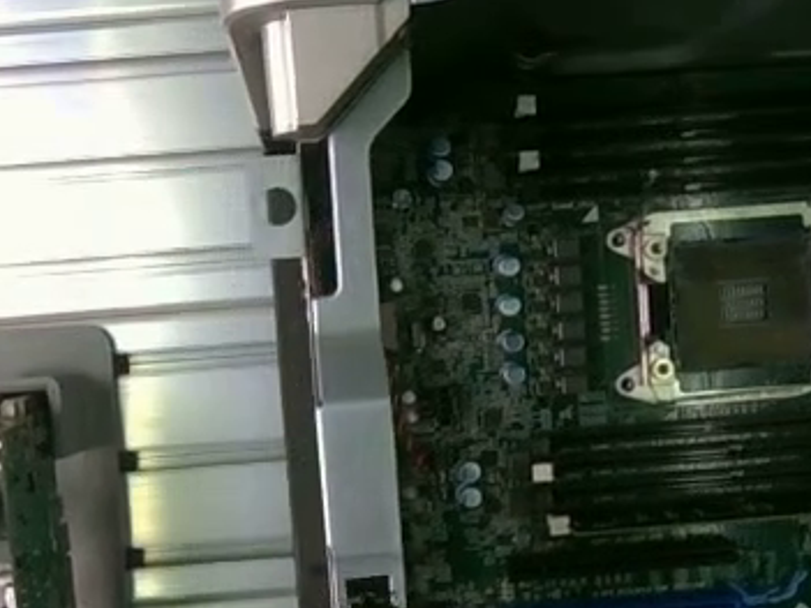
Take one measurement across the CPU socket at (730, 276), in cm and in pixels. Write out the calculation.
Actual span: about 7.2 cm
Edge pixels: (726, 209), (737, 394)
Span in the image = sqrt((737 - 726)^2 + (394 - 209)^2) = 185 px
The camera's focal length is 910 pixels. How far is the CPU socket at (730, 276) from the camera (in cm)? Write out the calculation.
Depth = focal length * actual span / span in the image = 910 * 7.2 / 185 = 35.4 cm
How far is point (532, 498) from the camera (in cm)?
34.9
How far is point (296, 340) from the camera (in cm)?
35.0
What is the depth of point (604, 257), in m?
0.352
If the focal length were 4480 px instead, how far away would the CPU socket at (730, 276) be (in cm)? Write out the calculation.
Depth = focal length * actual span / span in the image = 4480 * 7.2 / 185 = 174.4 cm
